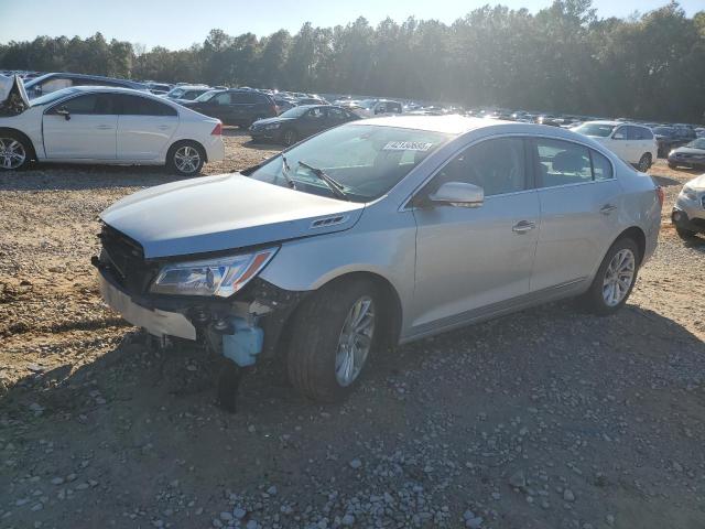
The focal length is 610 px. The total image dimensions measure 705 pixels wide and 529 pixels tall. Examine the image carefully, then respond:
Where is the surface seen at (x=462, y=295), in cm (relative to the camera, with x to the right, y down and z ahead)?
(73, 21, 405)

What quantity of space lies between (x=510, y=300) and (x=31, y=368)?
3.19 m

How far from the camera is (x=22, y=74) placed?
3984 cm

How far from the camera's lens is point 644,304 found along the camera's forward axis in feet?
19.7

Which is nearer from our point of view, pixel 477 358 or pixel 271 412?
pixel 271 412

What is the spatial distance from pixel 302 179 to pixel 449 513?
2.28 metres

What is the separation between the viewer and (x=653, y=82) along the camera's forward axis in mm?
71750

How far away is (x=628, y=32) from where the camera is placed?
73.6 meters

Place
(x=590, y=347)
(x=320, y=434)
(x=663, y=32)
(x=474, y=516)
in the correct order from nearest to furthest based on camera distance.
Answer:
(x=474, y=516), (x=320, y=434), (x=590, y=347), (x=663, y=32)

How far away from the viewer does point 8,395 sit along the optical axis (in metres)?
3.36

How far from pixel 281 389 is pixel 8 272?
312 centimetres

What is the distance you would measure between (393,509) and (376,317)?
122cm

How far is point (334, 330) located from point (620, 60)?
271 feet

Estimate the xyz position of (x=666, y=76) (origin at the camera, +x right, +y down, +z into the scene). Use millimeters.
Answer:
(35929, -21457, 69562)

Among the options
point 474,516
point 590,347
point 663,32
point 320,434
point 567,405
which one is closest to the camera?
point 474,516

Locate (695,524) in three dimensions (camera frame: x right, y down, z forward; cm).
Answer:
(164, 124, 291)

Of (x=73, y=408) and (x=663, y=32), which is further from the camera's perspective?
(x=663, y=32)

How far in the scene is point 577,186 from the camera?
489 cm

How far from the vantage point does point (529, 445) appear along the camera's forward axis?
3.40 metres

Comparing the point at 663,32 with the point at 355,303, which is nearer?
the point at 355,303

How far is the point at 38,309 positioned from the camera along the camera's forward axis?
4488mm

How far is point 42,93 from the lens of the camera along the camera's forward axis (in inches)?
646

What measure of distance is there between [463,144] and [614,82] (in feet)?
263
